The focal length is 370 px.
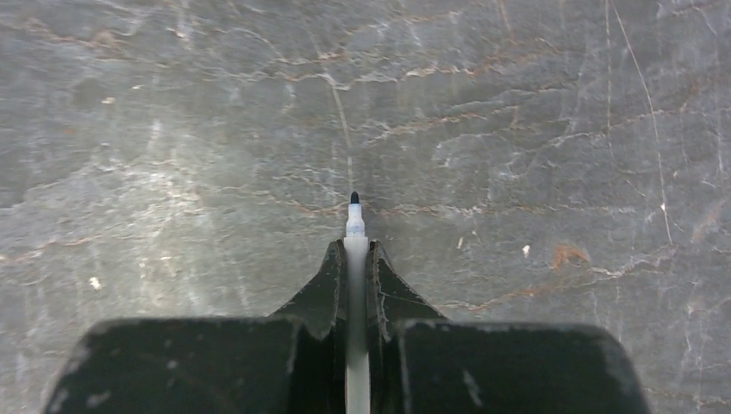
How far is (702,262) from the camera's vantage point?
7.40 inches

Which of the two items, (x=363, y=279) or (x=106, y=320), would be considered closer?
(x=363, y=279)

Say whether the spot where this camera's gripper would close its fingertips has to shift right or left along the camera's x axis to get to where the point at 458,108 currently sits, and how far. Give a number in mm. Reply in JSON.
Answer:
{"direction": "right", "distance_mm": 42}

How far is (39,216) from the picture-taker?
0.481 ft

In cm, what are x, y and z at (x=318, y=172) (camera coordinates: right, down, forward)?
(-1.9, -1.5, 15.7)

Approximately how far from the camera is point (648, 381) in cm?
19.7

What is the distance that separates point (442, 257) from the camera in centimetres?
17.0

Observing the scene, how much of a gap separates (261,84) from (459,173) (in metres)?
0.09

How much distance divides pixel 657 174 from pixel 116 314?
0.25m

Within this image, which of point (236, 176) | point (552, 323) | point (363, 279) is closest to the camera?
point (363, 279)

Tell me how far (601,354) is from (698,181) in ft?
0.68

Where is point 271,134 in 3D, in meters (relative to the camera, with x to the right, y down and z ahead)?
(-0.037, -0.030, 0.152)

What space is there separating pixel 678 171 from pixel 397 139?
139mm

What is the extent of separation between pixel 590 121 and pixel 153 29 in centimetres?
18.7

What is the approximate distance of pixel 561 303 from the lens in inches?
7.16

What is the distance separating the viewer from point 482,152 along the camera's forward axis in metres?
0.16

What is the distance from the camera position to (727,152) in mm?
179

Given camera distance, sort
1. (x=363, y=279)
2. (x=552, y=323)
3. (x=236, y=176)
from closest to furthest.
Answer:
1. (x=363, y=279)
2. (x=236, y=176)
3. (x=552, y=323)

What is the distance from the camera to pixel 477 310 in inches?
6.97

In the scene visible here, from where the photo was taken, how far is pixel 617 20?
0.16 metres

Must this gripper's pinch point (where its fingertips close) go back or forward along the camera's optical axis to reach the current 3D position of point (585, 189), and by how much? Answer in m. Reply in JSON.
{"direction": "forward", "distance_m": 0.024}

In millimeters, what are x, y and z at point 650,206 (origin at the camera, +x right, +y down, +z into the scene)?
(139, -1, 179)

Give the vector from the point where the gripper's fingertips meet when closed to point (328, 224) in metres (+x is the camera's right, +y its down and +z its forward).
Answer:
(-0.013, -0.010, 0.012)

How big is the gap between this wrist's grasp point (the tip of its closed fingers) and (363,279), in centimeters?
4.7

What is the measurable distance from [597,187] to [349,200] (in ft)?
0.38

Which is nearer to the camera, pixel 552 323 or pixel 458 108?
pixel 458 108
